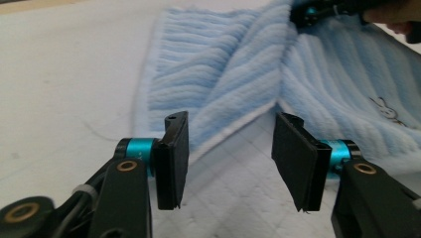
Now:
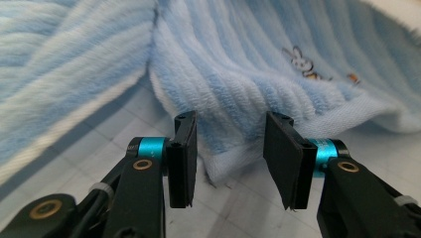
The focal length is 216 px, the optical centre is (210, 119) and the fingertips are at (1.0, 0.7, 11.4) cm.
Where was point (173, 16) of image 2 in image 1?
[292, 64]
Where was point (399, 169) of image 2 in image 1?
out of view
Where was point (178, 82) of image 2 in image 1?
[307, 109]
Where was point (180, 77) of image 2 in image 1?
[308, 106]
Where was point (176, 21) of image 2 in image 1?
[295, 67]
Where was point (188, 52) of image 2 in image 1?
[310, 90]
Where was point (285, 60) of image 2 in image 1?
[372, 107]
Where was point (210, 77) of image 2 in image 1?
[333, 110]
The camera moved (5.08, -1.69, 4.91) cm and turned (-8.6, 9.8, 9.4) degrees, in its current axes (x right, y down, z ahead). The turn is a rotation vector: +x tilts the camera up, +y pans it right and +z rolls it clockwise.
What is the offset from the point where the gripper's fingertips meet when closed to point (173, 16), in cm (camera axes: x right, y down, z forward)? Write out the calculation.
Same point in image 1: (292, 64)
Lens distortion: small
With the camera's turn undone = (292, 64) rotated by (8.6, -9.8, -9.4) degrees = (243, 21)
Parallax in x = 243 − 173 = 70 px
Pixels from centre = 243 − 210 = 33 px
Depth = (focal length × move right − pixels from centre × move ahead) / parallax = (216 × 5.08 − 33 × 4.91) / 70 = (1097.28 − 162.03) / 70 = 935.25 / 70 = 13.4 cm
Right of the camera = (x − centre x) × depth / focal length = (173 − 210) × 13.4 / 216 = -2.3 cm
Down from the camera = (y − centre y) × depth / focal length = (16 − 119) × 13.4 / 216 = -6.4 cm
Offset = (right, down, depth) − fingertips = (-2.3, -6.4, 13.4) − (1.0, 0.7, 11.4) = (-3.3, -7.1, 2.0) cm
Is that point where the fingertips would close? no
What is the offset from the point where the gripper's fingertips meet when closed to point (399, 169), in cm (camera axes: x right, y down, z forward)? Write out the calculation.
Same point in image 1: out of view, so can't triangulate
Estimated depth ≈ 13.4 cm
Right of the camera = (x − centre x) × depth / focal length = (399 − 210) × 13.4 / 216 = 11.7 cm
Down from the camera = (y − centre y) × depth / focal length = (169 − 119) × 13.4 / 216 = 3.1 cm
Offset = (right, down, depth) − fingertips = (11.7, 3.1, 13.4) − (1.0, 0.7, 11.4) = (10.7, 2.4, 2.0) cm
Is that point where the fingertips would close? no
